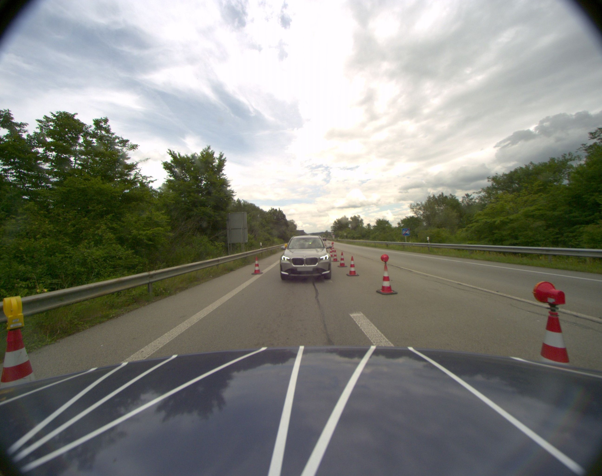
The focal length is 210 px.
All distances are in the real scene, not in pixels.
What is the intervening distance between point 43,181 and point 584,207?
28.2 m

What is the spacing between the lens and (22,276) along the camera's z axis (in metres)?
4.90

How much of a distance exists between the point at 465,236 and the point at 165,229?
22692 millimetres

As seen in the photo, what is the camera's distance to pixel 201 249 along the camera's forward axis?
45.1 ft

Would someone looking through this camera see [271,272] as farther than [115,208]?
Yes

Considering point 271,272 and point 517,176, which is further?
point 517,176

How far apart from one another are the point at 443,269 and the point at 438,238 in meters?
15.8

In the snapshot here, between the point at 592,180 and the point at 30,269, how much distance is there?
26541mm

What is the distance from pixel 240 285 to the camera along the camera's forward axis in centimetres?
774

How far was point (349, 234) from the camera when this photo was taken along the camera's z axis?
74222 mm

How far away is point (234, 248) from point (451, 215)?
44.8 meters

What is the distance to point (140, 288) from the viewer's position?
536 centimetres

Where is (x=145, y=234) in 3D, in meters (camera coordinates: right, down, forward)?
(-6.45, -0.24, 8.70)

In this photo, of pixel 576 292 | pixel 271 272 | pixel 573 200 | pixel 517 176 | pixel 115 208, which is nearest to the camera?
pixel 576 292

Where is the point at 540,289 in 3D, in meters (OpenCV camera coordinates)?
(6.79, 1.38, 6.02)

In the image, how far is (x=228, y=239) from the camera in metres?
19.3

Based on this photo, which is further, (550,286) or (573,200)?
(573,200)

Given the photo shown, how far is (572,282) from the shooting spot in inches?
259

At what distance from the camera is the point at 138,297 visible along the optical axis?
5.55m

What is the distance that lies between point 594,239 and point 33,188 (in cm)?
2371

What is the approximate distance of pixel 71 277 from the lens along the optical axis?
18.0 ft

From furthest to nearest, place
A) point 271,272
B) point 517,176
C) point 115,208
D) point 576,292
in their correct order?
1. point 517,176
2. point 271,272
3. point 115,208
4. point 576,292

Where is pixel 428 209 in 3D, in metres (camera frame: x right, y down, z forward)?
(26.83, -6.51, 44.80)
